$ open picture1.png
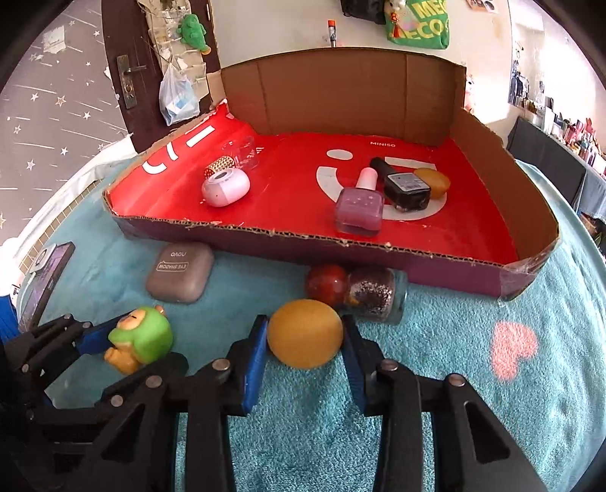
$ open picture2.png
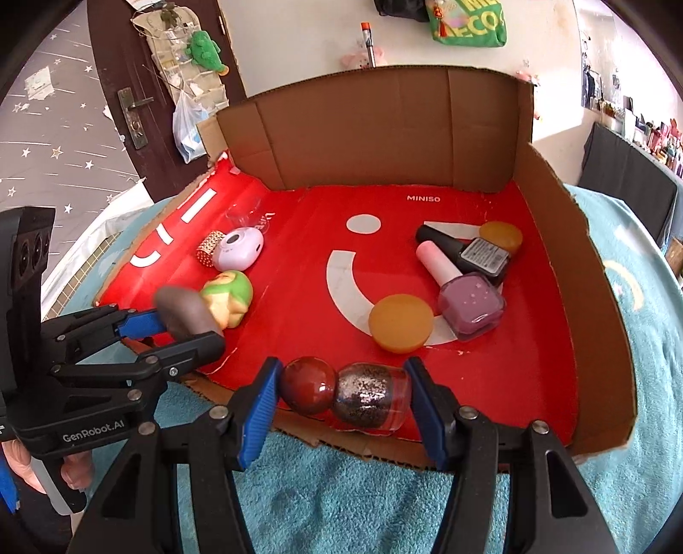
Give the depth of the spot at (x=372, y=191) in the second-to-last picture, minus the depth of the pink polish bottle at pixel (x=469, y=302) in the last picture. 28 millimetres.
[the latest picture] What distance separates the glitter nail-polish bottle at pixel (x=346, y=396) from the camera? 99 millimetres.
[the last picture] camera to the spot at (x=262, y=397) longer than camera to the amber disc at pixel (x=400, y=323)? No.
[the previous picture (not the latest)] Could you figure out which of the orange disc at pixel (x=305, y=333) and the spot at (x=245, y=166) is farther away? The spot at (x=245, y=166).
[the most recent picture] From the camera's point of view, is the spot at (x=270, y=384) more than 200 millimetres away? No.
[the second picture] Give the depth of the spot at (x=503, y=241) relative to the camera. 169 millimetres.
